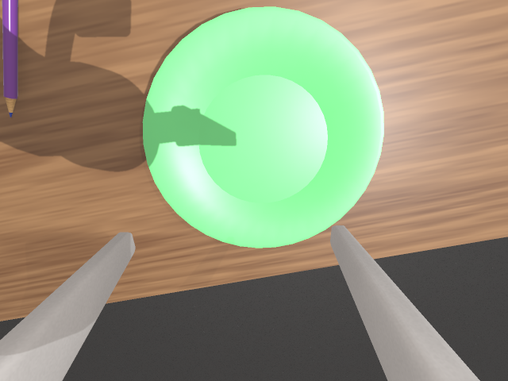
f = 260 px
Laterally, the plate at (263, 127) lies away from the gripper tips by 1.9 cm right.
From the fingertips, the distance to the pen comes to 22.5 cm.
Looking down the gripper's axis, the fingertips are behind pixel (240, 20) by 11.7 cm.
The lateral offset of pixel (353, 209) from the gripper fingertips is 11.2 cm right.
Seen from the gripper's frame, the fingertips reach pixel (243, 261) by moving 0.0 cm right, 11.9 cm down and 13.0 cm forward.
